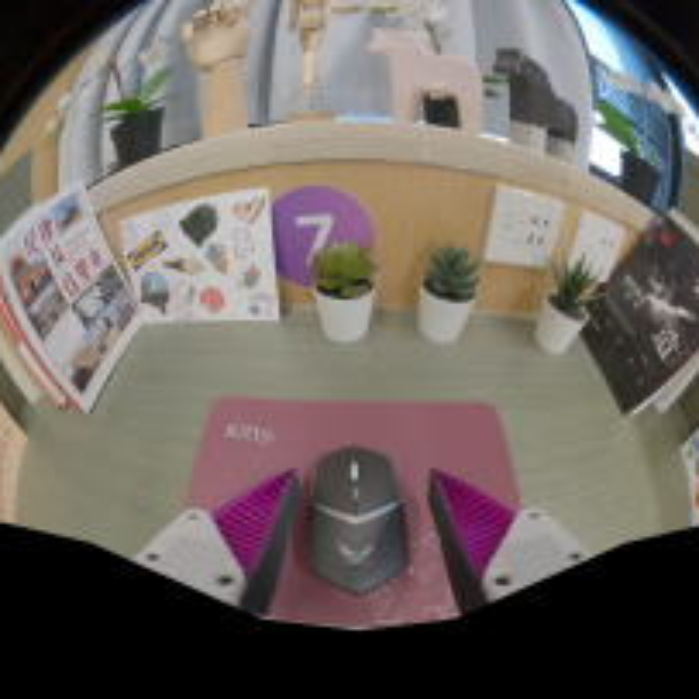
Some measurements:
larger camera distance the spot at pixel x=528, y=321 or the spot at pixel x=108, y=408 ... the spot at pixel x=528, y=321
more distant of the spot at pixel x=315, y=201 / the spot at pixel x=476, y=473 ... the spot at pixel x=315, y=201
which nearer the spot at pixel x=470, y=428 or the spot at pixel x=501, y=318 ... the spot at pixel x=470, y=428
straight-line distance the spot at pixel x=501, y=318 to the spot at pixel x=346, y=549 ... 319 millimetres
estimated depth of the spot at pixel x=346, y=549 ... 142 millimetres
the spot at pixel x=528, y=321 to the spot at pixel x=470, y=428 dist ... 198 millimetres
